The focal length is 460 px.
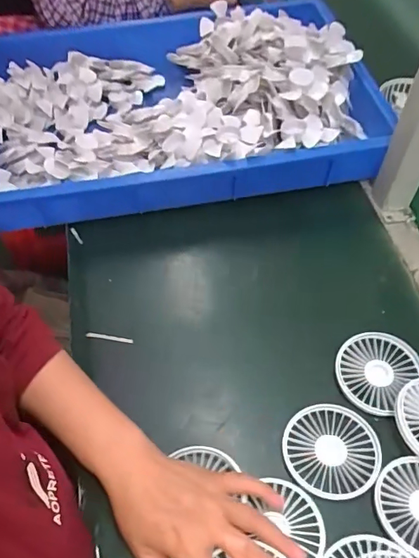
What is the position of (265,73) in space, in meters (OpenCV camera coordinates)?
(0.075, -0.278, 0.666)

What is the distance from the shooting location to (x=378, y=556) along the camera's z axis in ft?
1.235

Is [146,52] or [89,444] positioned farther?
[146,52]

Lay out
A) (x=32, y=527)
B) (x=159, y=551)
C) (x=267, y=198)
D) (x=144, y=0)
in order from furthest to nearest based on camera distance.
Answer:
1. (x=144, y=0)
2. (x=267, y=198)
3. (x=159, y=551)
4. (x=32, y=527)

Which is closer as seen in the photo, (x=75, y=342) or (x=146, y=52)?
(x=75, y=342)

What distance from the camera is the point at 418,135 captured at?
1.832ft

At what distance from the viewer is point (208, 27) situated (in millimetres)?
836

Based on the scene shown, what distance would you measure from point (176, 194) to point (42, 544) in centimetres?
43.8

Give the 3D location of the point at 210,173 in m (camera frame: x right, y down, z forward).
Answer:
(0.001, -0.128, 0.590)

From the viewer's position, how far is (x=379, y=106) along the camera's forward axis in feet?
2.244

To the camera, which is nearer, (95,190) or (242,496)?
(242,496)

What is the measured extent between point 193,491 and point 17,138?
54.3 cm

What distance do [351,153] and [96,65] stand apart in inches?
18.04

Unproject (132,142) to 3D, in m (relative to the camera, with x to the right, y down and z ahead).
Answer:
(-0.100, -0.175, 0.616)

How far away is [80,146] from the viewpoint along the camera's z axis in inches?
25.60

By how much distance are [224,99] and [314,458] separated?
50.8 cm

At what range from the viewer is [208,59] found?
0.787m

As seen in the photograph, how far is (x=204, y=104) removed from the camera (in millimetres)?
674

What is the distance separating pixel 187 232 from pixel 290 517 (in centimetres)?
37.1

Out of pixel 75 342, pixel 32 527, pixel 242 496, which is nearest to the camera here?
pixel 32 527

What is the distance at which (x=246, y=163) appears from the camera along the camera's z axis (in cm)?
58.9

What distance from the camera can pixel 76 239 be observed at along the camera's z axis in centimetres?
61.2

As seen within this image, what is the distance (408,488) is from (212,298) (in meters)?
0.291
